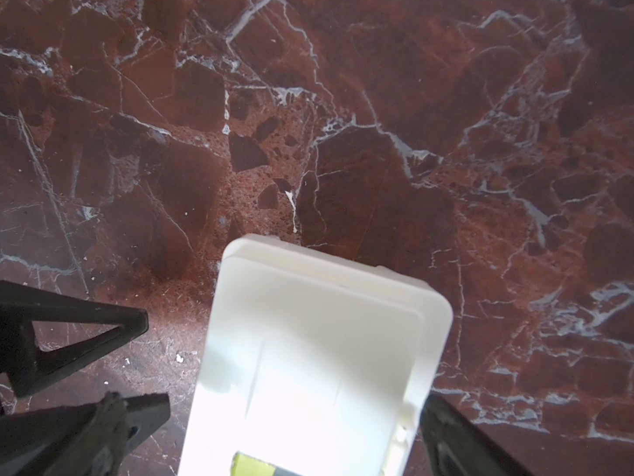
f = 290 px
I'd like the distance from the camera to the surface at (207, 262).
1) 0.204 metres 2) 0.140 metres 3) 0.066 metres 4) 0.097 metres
1
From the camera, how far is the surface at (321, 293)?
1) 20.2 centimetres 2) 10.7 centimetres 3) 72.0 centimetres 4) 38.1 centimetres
2
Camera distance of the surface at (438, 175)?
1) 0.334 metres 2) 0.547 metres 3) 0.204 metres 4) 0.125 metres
3
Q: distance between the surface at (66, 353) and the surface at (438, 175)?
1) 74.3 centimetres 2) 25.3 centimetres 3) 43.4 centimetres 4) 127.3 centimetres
2
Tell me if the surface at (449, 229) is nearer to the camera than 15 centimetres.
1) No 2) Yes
1
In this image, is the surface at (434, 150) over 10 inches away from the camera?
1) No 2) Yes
1
